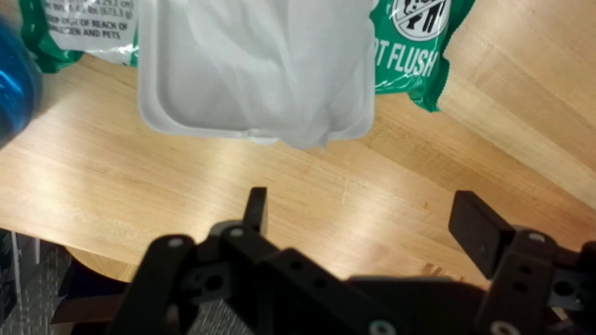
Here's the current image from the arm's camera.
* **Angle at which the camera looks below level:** 54°
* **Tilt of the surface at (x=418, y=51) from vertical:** 72°
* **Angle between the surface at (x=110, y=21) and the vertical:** 82°
